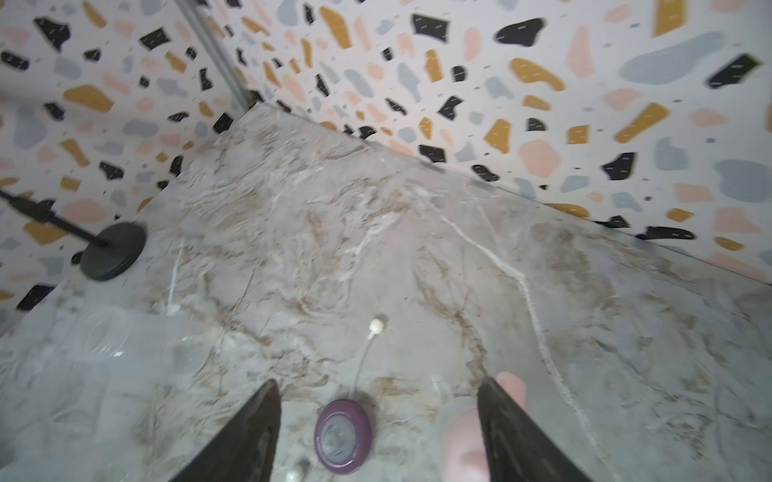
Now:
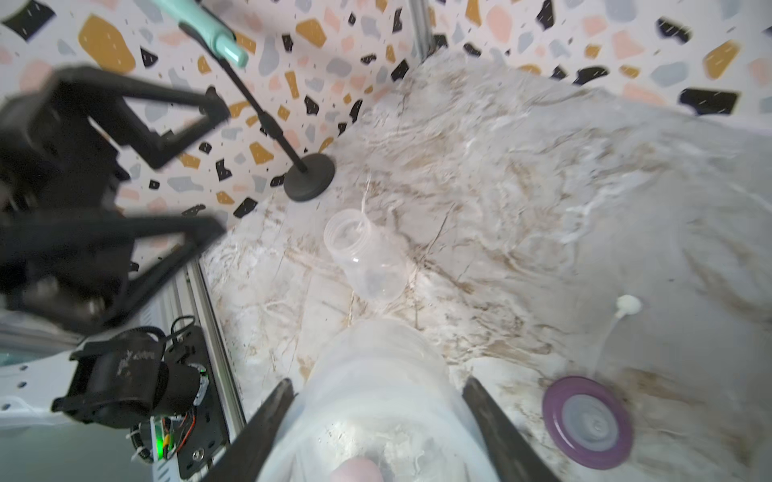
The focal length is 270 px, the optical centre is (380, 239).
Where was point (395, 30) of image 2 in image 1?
[204, 88]
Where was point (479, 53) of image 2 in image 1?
[289, 109]
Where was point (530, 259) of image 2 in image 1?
[317, 301]
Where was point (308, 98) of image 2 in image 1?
[104, 163]
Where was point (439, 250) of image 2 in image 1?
[245, 309]
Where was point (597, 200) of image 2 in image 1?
[365, 240]
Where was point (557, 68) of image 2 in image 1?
[346, 125]
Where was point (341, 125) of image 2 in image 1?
[162, 184]
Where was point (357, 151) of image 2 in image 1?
[171, 215]
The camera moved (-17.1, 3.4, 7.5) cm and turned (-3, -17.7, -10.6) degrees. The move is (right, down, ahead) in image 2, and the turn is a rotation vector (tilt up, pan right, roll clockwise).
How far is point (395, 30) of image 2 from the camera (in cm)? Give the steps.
Match in image 1: (204, 88)
Lens distortion: small, but non-square pixels can throw off triangulation
Estimated depth ≈ 63.1 cm
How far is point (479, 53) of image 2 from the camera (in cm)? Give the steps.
Match in image 1: (289, 109)
Lens distortion: small, but non-square pixels can throw off triangulation
Estimated depth ≈ 59.1 cm
